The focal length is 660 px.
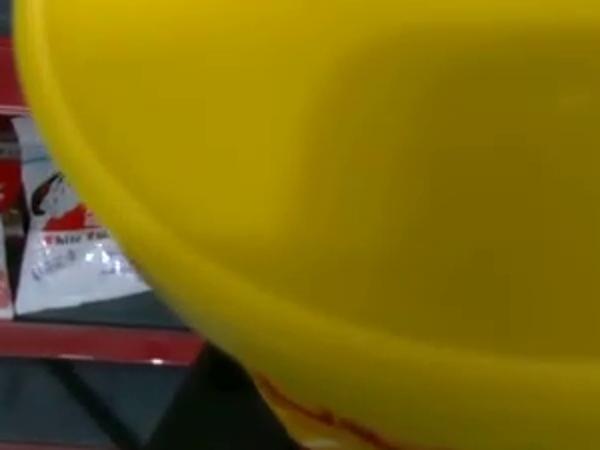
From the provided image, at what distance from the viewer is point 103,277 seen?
0.721 meters

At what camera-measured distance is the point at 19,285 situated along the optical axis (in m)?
0.727

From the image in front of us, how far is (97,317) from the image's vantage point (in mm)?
717

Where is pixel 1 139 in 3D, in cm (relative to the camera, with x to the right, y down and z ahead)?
(-33.8, -9.9, 80.4)

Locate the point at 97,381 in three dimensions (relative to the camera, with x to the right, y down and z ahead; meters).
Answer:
(-0.315, 0.247, 1.093)

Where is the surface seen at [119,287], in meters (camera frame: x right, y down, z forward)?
(-0.186, 0.065, 0.720)

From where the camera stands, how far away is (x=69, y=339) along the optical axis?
28.87 inches

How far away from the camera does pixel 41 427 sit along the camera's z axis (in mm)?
1072

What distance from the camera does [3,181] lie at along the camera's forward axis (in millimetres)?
752

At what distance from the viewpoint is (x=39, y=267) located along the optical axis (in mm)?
726

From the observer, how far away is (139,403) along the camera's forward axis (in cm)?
107.3

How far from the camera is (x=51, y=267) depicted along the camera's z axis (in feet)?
2.378
